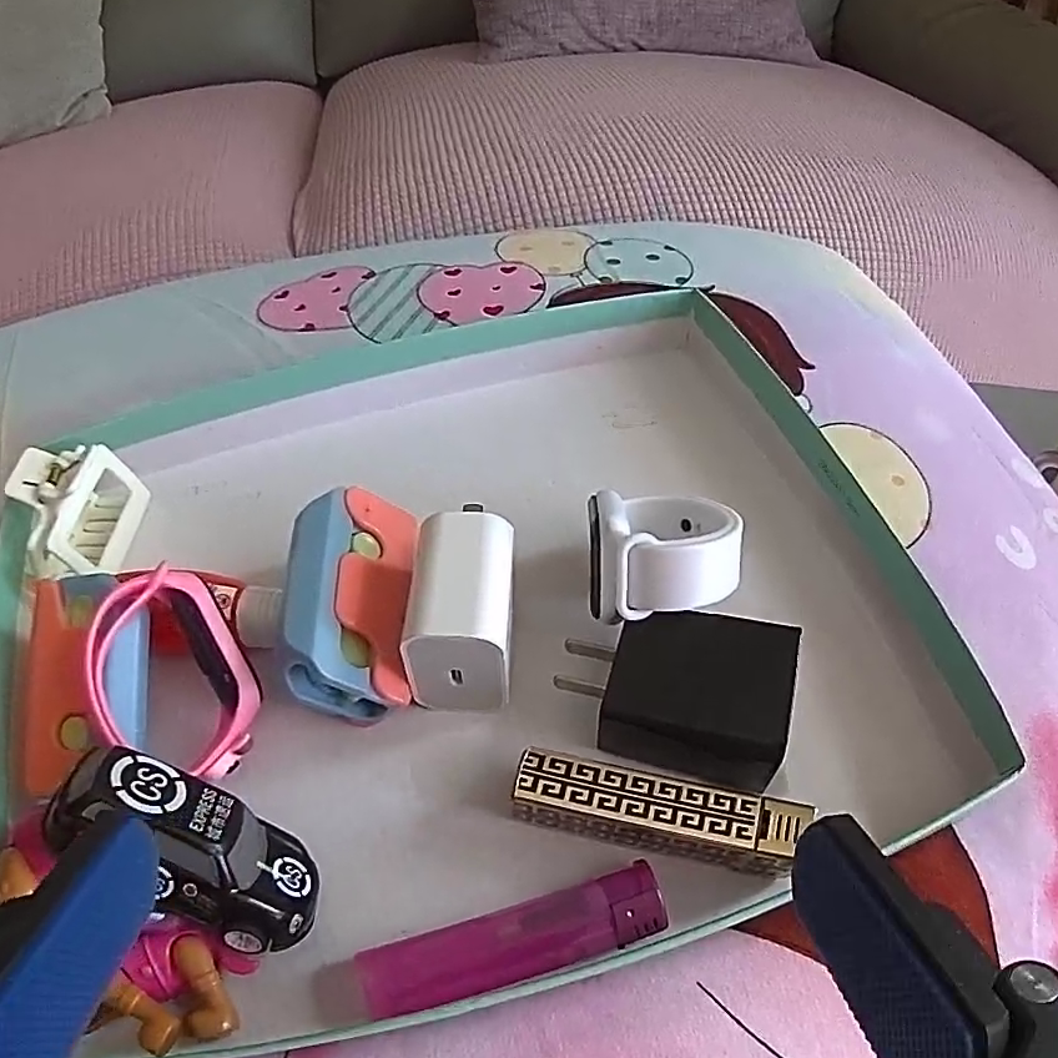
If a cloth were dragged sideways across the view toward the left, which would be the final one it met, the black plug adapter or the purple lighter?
The purple lighter
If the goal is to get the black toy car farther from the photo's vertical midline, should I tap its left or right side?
Right
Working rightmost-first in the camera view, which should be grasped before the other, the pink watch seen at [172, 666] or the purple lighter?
The purple lighter
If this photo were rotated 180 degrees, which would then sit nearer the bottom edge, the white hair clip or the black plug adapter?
The white hair clip
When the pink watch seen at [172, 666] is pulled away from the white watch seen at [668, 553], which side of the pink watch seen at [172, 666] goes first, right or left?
Left
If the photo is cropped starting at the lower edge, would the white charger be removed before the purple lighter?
No
